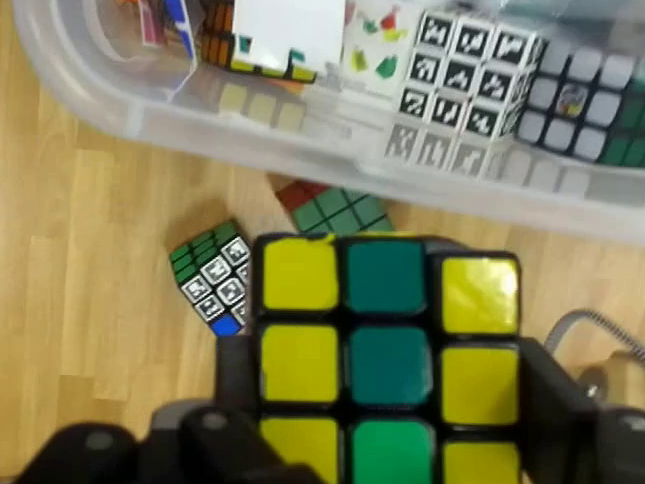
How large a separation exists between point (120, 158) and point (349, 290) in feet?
1.286

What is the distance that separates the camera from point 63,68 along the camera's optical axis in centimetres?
22.0

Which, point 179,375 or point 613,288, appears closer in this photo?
point 179,375

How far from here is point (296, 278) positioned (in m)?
0.155

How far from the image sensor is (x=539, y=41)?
0.375m

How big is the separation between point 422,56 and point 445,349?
0.865 feet

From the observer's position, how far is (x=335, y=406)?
0.150 meters

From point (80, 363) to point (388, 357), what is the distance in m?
0.448

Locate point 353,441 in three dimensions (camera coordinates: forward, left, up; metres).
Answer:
(0.148, -0.006, -0.040)

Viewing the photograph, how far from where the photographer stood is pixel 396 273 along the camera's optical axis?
15.8 centimetres

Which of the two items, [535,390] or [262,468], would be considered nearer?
[262,468]

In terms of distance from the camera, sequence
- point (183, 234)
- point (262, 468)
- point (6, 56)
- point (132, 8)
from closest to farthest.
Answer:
point (262, 468)
point (132, 8)
point (6, 56)
point (183, 234)

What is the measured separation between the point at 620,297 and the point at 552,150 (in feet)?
0.905

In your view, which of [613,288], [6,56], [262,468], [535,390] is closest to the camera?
[262,468]

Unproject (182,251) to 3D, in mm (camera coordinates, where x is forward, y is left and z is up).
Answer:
(518, 100, -7)

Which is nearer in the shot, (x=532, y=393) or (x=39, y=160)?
(x=532, y=393)

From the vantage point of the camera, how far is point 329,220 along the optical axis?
1.648 feet

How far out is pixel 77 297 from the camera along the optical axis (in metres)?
0.533

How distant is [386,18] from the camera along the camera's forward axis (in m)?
0.396

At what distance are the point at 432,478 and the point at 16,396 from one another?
0.479 meters

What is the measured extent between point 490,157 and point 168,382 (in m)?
0.320

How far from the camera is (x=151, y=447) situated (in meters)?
0.118

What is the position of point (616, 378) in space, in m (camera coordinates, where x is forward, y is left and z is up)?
(0.334, -0.128, -0.061)
